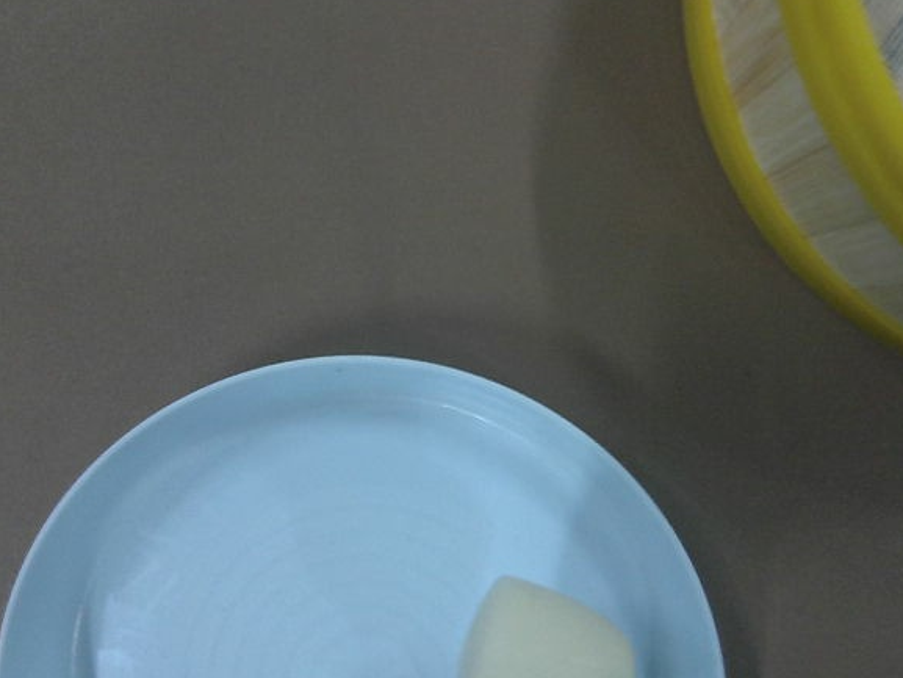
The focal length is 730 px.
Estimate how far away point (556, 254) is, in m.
0.198
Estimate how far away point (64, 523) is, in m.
0.182
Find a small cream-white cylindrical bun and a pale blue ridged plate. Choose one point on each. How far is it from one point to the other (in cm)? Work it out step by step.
Small cream-white cylindrical bun: pixel (548, 659), depth ≈ 14.5 cm
Pale blue ridged plate: pixel (285, 573), depth ≈ 19.8 cm
Gap in the image plane ≈ 6.6 cm
Depth gap = 19.8 − 14.5 = 5.3 cm
Straight-line distance = √(gap in the image plane² + depth gap²) = √(6.6² + 5.3²) = 8.5 cm
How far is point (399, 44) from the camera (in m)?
0.196
